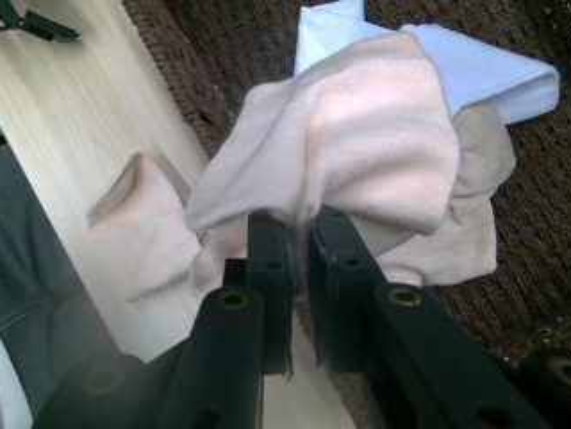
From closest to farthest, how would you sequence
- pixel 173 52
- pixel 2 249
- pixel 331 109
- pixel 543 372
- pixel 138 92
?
pixel 543 372 < pixel 331 109 < pixel 173 52 < pixel 138 92 < pixel 2 249

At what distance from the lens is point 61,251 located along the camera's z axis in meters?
0.443

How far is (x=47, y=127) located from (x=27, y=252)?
17.4 cm

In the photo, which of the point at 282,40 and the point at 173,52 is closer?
the point at 173,52

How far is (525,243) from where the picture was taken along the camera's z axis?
0.987 ft

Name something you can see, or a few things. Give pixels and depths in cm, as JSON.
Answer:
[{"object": "pink cloth", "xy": [355, 142], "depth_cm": 11.0}]

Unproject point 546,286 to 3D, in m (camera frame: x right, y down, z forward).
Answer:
(0.194, 0.054, 0.301)

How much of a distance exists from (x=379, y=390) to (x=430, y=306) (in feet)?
0.058

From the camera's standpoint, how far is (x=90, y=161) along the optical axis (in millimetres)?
324

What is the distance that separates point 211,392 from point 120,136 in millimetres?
316

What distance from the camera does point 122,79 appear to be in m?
0.322

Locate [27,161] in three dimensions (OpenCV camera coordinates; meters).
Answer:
(-0.229, -0.047, 0.328)

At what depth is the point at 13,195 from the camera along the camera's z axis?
1.345ft

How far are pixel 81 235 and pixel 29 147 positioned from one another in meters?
0.092

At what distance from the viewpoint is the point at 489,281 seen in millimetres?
302

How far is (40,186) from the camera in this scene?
0.327 metres

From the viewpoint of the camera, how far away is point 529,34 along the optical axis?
30.2 cm

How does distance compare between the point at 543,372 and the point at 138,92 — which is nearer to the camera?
the point at 543,372
